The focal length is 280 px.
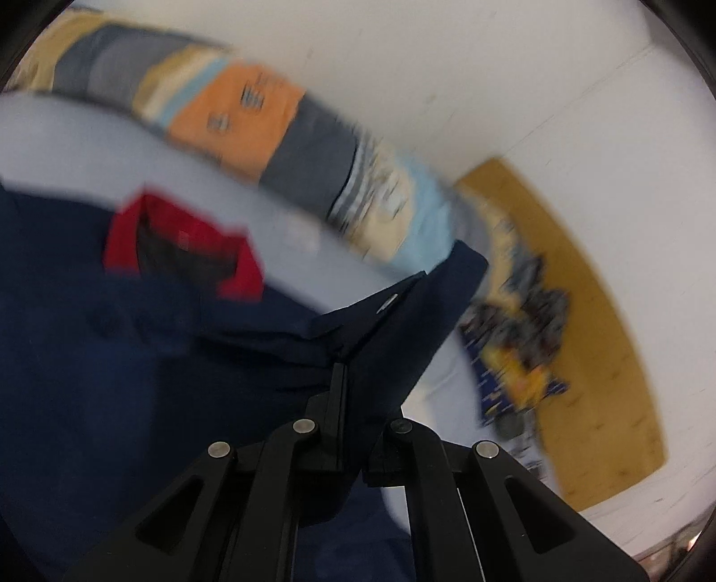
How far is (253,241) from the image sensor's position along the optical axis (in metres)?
0.309

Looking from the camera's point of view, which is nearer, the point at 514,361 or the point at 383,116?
the point at 514,361

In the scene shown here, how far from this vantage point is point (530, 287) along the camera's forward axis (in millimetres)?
578

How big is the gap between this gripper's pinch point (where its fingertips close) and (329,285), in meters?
0.243

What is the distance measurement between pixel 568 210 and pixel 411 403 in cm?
101.8

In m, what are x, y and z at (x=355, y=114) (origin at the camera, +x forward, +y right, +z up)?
(0.805, -0.001, 0.648)

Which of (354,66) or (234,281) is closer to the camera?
(234,281)

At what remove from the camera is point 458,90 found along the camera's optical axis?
752mm

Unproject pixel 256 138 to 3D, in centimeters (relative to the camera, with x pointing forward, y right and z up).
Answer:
(32.0, -13.8, 22.6)

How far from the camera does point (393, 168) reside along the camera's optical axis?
0.449 metres

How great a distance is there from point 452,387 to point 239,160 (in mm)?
484

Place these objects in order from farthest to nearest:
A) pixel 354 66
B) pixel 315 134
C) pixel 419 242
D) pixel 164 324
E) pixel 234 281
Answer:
pixel 354 66 > pixel 419 242 > pixel 315 134 > pixel 234 281 > pixel 164 324

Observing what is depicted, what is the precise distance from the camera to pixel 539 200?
2.704ft

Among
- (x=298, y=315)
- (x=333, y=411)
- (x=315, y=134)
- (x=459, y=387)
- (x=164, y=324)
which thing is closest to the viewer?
(x=333, y=411)

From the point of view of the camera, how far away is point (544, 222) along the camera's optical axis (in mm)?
798

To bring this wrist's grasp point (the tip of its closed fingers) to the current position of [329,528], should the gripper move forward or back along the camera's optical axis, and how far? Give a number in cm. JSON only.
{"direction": "forward", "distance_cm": 3.3}

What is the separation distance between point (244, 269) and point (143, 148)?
9.50 inches

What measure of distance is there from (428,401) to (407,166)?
42.3 cm

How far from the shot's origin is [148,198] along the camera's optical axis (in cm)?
19.8

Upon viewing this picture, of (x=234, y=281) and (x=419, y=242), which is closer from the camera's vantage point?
(x=234, y=281)

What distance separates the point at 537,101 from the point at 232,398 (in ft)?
4.625

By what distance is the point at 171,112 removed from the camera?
25.0 centimetres

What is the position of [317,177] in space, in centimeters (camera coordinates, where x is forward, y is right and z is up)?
(37.7, -5.6, 18.3)

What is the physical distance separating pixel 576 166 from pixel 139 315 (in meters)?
1.373

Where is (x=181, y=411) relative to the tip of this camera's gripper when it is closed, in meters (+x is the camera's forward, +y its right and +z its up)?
(0.016, -0.115, -0.038)

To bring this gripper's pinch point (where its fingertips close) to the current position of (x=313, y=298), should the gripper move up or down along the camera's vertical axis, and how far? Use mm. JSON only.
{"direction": "up", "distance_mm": 38}

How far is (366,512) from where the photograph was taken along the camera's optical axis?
0.634ft
